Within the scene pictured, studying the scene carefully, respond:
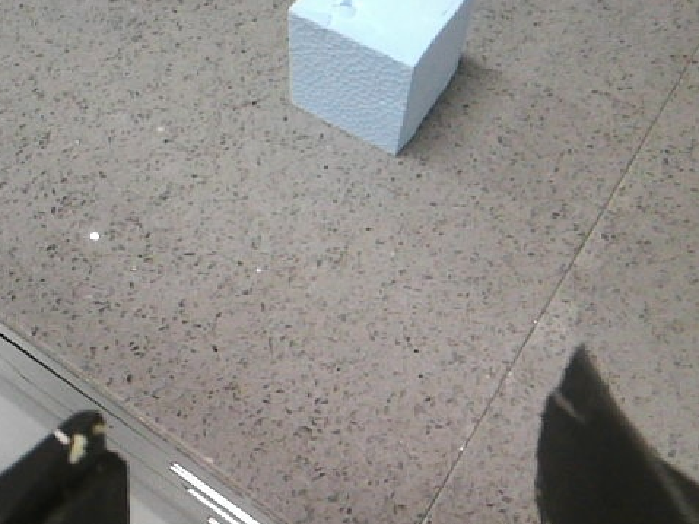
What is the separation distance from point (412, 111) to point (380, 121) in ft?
0.048

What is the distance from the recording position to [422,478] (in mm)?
269

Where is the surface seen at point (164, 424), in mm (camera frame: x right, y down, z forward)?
(-71, 62, 271)

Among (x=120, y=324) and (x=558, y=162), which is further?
(x=558, y=162)

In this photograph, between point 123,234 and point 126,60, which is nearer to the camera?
point 123,234

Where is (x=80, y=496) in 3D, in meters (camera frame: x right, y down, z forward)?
(-0.036, 0.032, 0.096)

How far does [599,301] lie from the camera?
30.8cm

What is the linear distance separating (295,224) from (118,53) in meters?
0.134

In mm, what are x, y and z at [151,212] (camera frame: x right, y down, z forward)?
(-88, -22, 315)

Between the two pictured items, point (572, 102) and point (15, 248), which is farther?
point (572, 102)

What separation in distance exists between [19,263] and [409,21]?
192 millimetres

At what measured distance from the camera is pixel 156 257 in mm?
305

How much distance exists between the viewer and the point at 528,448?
27.7 cm

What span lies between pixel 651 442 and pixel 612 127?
0.499 ft

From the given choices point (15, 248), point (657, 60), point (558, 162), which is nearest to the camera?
point (15, 248)

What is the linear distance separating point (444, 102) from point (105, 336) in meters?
0.193

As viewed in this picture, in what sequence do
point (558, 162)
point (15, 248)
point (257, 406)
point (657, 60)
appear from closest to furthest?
point (257, 406) < point (15, 248) < point (558, 162) < point (657, 60)

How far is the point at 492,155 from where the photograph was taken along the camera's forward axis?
13.45 inches

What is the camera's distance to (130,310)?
29.2 cm

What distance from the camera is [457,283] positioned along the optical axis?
308 mm

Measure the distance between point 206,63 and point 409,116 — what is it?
0.363ft

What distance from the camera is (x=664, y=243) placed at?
32.4 cm

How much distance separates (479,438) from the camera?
0.910 ft
